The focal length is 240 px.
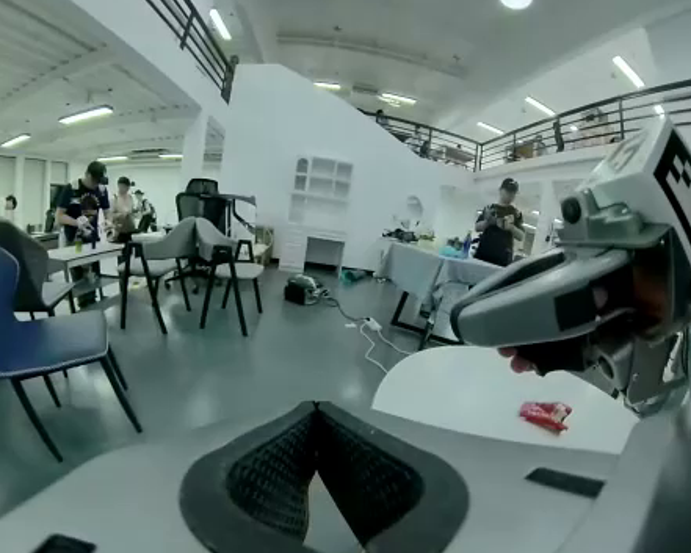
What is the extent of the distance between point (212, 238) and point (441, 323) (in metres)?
2.597

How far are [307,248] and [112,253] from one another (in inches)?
130.17

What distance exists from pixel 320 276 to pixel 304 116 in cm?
306.9

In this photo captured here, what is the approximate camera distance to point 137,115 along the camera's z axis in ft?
9.928

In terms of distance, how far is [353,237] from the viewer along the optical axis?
4.571m

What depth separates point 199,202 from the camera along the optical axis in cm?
218.8

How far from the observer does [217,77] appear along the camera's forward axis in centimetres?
340.7

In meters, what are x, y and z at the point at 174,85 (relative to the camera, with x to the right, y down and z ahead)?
(-2.108, -2.537, 2.108)

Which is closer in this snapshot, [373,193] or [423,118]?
[373,193]

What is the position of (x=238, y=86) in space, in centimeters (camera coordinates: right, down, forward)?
(-200.2, -384.6, 372.4)

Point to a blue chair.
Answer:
(41, 345)

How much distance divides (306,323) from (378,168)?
353.3 centimetres

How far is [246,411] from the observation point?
1002mm

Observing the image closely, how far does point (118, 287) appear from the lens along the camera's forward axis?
2051 mm

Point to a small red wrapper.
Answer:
[546, 417]

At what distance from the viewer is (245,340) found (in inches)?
64.95

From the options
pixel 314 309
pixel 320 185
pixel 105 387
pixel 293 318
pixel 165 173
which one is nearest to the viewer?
pixel 105 387

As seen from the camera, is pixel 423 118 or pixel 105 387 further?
pixel 423 118

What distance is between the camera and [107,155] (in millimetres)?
4363
